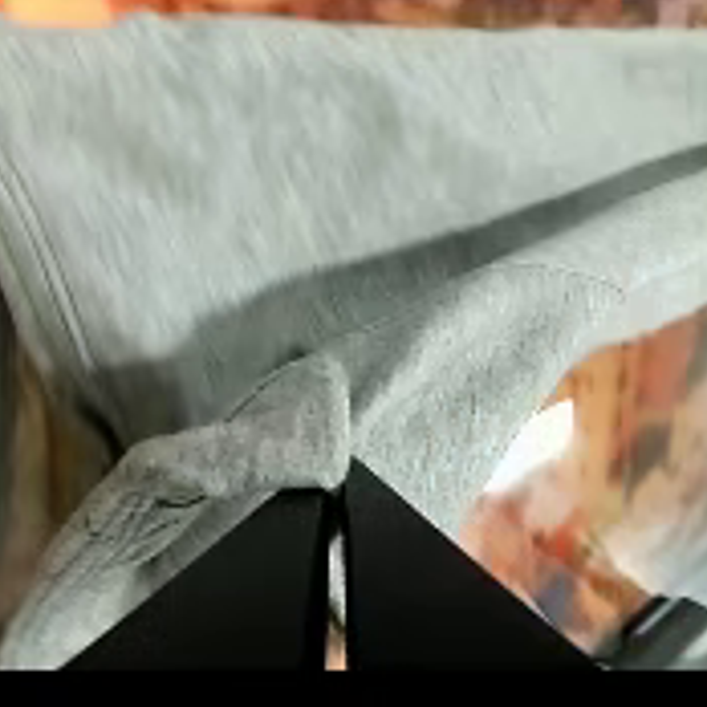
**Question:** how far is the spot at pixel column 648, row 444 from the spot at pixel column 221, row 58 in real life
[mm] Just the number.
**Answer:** 361

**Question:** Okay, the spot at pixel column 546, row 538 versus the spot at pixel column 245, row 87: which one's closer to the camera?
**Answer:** spot at pixel column 245, row 87

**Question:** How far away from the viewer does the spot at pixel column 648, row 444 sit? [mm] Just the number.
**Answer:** 519

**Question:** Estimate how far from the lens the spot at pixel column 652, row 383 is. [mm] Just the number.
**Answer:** 496

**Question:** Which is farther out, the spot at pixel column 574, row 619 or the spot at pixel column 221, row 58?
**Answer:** spot at pixel column 574, row 619

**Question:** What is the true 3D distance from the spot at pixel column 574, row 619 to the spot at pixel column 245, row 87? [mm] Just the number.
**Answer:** 380

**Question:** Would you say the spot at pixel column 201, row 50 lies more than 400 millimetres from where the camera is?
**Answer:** No.

